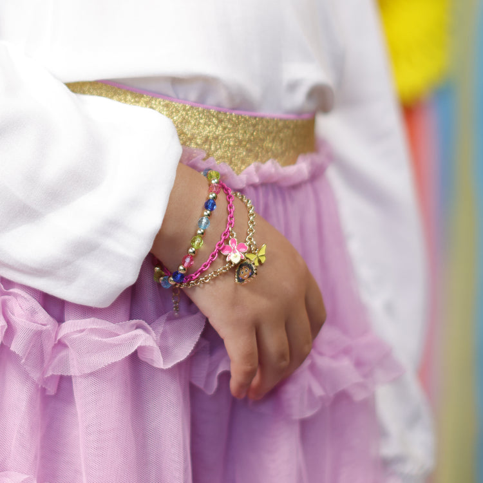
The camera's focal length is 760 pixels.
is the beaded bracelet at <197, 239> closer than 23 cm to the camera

No.

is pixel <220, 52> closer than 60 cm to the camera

Yes.

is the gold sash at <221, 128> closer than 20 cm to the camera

No.

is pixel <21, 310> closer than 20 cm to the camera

No.

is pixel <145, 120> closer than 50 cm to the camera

Yes.

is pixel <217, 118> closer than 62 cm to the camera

Yes.

